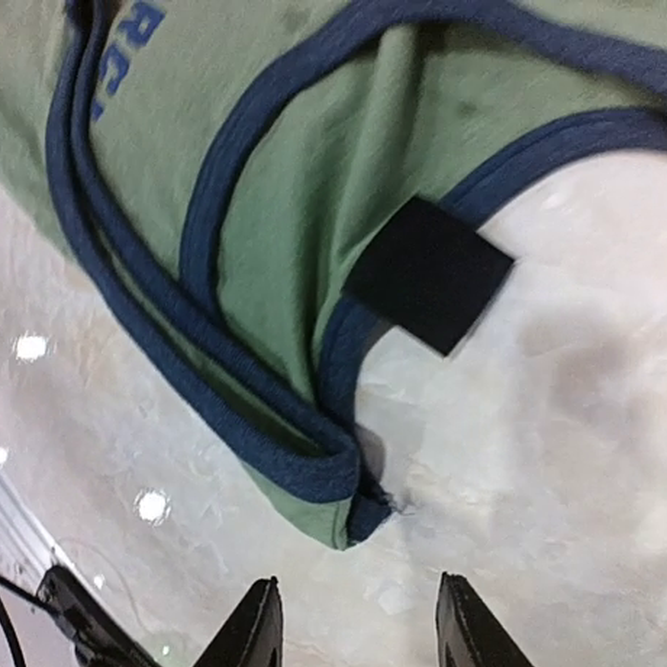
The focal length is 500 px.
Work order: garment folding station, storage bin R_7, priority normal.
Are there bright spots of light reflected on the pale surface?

Yes, there are.

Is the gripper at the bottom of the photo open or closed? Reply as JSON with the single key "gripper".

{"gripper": "open"}

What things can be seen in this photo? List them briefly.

Green garment with blue trim, black square, pale marbled surface, gripper fingers, dark cable

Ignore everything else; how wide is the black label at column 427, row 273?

The span of the black label at column 427, row 273 from edge to edge is 4 centimeters.

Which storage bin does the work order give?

R_7

